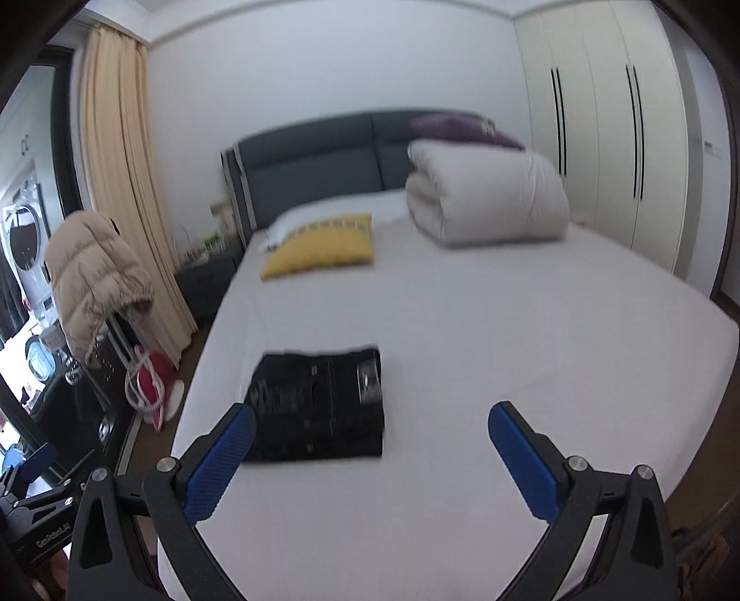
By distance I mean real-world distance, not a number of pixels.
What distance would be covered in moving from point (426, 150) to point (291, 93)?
1.223 meters

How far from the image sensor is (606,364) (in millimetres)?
594

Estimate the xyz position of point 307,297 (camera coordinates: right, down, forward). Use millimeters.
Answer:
(-240, -94, 1067)

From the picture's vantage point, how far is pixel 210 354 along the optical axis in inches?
34.57

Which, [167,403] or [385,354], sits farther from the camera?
[167,403]

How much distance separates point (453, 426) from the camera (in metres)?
0.566

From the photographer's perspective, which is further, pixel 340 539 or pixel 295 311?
pixel 295 311

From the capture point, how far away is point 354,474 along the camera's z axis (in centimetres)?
50.9

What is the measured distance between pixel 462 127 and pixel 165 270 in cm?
194.4

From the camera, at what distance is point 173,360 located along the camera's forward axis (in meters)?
1.486

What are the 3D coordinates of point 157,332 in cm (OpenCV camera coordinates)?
(-127.0, 5.5, 135.6)

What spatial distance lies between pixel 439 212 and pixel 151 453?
75.03 inches

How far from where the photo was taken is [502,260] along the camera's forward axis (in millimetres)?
1095

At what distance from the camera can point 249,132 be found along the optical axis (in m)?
1.565

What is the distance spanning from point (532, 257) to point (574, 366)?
2.102 feet

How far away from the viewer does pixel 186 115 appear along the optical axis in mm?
1326
